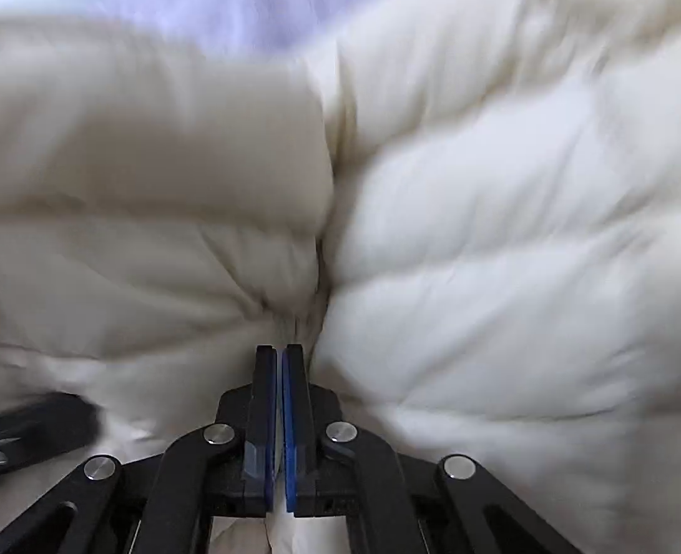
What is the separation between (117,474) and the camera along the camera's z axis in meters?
0.061

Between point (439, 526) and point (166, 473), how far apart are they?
0.057m

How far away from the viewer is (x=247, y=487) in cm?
6.8

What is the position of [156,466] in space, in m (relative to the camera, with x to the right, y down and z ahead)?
(-0.038, 0.042, 0.068)

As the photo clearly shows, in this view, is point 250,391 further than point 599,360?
Yes

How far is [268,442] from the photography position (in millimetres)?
79

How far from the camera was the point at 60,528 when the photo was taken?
46 mm

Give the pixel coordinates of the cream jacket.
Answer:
(504,221)

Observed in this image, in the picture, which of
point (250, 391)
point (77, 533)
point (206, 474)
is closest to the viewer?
point (77, 533)

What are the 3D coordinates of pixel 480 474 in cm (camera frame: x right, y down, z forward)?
(3.1, 4.2, 7.0)

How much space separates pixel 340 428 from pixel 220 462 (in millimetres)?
28

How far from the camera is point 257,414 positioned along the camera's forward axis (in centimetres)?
8.8

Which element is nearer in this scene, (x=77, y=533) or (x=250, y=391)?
(x=77, y=533)

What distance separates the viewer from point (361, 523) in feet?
0.198

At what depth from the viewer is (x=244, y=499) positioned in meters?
0.066

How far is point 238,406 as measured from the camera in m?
0.092

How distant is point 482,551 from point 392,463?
0.092 feet

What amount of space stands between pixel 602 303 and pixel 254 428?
0.279 feet
